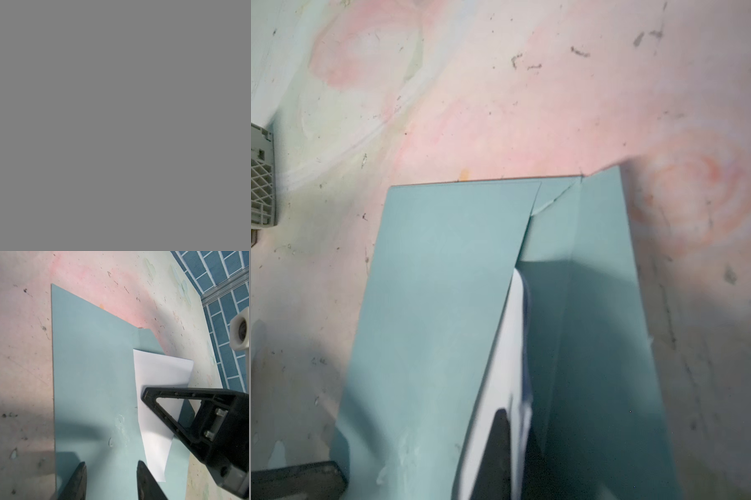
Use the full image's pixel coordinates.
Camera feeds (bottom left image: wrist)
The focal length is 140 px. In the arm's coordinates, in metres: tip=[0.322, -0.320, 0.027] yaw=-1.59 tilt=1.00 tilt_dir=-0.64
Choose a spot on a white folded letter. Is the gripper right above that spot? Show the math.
White folded letter: pixel (160, 371)
Spot straight below the gripper: (94, 464)
Offset right in the picture ≈ 0.077 m
Offset up in the picture ≈ 0.086 m
Picture right, in the arm's axes = (cos(yaw), sin(yaw)) = (cos(-1.59), sin(-1.59)) = (-0.019, -1.000)
Picture up, in the arm's axes = (-sin(yaw), cos(yaw)) = (1.000, -0.019)
Move = offset right × picture right + offset up × picture up = 0.077 × (-0.019, -1.000) + 0.086 × (1.000, -0.019) = (0.085, -0.079) m
Goal = tip + move = (0.322, -0.320) + (0.085, -0.079) = (0.407, -0.399) m
Length of the move = √(0.085² + (-0.079)²) = 0.116 m
Lined up (within 0.02 m)? 0.116 ≥ 0.02, so no
